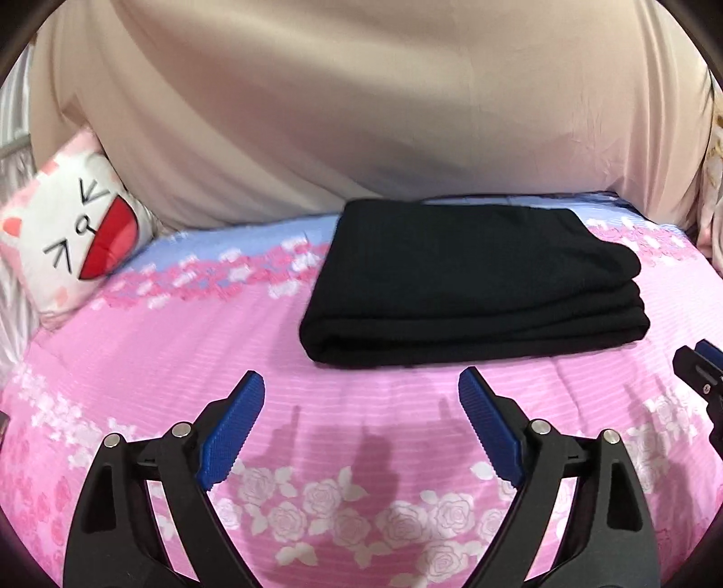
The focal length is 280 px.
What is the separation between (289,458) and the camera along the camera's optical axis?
0.464 feet

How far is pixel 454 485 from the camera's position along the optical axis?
11.5 centimetres

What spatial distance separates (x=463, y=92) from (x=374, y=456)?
367mm

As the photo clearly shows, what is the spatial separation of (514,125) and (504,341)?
0.29m

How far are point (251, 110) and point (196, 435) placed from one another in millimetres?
377

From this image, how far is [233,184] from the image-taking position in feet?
1.29

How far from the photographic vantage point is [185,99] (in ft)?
0.91

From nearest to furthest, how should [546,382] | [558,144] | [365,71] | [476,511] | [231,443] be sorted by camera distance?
[231,443], [476,511], [546,382], [365,71], [558,144]

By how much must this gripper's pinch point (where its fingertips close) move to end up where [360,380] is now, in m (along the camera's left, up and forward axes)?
(-0.001, -0.025, 0.056)

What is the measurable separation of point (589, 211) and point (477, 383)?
19.26 inches

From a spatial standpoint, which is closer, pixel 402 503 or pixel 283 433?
pixel 402 503

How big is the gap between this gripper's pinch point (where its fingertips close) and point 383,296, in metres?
0.05

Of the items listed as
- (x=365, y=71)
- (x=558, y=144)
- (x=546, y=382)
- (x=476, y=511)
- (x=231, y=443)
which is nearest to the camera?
(x=231, y=443)

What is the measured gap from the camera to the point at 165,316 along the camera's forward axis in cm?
28.0

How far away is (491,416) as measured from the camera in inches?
3.11

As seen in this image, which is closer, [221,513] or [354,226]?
[221,513]

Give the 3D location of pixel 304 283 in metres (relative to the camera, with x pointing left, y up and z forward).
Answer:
(0.060, 0.012, 0.300)

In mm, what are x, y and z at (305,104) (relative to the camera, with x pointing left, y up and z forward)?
(66, 232, 278)

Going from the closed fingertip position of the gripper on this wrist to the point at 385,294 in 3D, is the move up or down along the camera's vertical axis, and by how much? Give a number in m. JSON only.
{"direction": "up", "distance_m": 0.035}

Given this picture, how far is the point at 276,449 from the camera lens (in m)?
0.15

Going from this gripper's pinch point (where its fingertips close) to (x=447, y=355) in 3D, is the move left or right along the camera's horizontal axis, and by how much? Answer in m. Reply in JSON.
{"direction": "right", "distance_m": 0.059}

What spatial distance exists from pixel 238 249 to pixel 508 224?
1.220 feet

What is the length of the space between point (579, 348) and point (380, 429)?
0.514ft

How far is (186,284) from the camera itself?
0.34 meters

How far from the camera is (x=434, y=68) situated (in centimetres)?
23.0

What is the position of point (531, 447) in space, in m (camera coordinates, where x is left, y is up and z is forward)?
(-0.051, -0.045, 0.061)

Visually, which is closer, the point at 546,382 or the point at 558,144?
the point at 546,382
